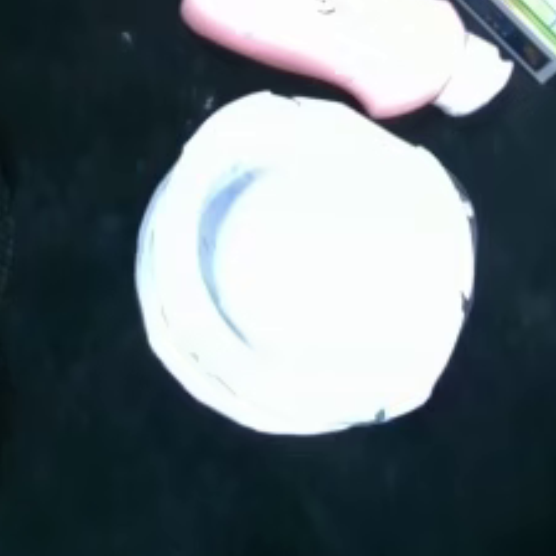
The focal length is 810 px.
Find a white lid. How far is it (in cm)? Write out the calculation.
Location: (480, 75)
Edges: (456, 114), (490, 45)
Apparent span = √((490 − 456)² + (114 − 45)²) = 77 px
Real span ≈ 2.8 cm
Depth = focal length × real span / apparent span = 810 × 2.8 / 77 = 29.5 cm
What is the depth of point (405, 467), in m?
0.25
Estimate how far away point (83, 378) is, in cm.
24.0
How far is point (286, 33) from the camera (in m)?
0.27
